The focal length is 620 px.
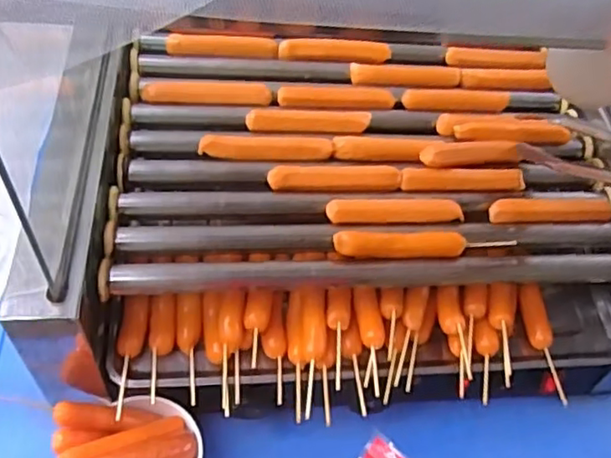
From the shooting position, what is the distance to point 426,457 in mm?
611

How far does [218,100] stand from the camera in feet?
2.02

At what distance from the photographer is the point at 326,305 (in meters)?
0.54

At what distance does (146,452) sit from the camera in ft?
1.70

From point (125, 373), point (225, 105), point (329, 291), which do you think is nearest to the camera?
point (125, 373)

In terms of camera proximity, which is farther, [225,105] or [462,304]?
[225,105]

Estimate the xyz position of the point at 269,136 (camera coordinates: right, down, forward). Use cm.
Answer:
(-3.3, -8.7, 57.9)

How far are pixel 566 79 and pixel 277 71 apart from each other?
35.7cm

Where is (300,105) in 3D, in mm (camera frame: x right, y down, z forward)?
(-5, -124, 621)

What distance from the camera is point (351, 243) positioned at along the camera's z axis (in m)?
0.51

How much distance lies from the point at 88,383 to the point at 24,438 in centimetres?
11.8

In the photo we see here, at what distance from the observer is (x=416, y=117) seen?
0.63 metres

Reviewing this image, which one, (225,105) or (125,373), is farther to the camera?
(225,105)

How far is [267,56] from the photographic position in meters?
0.66

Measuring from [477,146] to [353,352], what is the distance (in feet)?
0.73

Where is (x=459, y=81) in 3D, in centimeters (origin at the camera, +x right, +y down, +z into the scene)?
(16.6, -15.9, 65.5)

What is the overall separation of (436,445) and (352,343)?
161 mm

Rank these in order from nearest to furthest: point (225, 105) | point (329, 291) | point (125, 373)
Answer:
point (125, 373) < point (329, 291) < point (225, 105)

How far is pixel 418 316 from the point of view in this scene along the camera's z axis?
1.790ft

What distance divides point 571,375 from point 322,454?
269 mm

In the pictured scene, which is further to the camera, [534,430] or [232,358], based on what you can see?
[534,430]

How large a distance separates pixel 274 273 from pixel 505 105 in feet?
1.06

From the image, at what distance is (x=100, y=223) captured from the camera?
51.7cm
